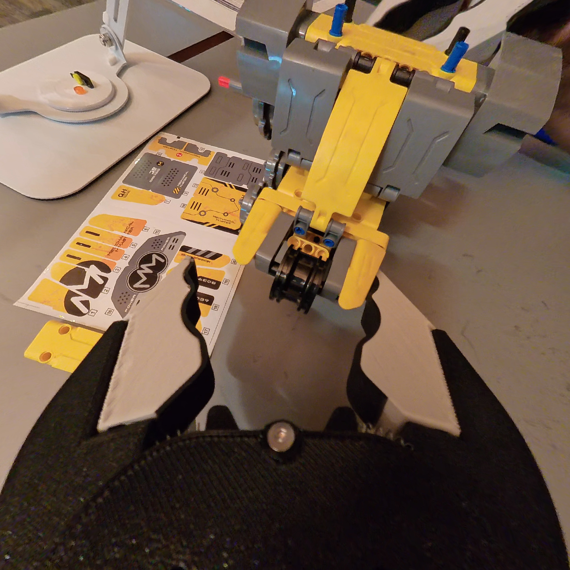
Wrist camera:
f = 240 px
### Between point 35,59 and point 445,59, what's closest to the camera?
point 445,59

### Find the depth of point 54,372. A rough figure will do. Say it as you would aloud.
fourteen centimetres

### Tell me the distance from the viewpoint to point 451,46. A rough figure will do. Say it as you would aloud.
ten centimetres

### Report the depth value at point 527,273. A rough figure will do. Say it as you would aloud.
twenty-two centimetres

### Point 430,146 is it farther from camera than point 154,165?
no

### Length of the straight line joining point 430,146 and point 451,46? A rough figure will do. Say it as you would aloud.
five centimetres

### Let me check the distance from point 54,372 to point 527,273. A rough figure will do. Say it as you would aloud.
thirty-seven centimetres

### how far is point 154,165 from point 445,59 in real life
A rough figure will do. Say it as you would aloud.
twenty-two centimetres

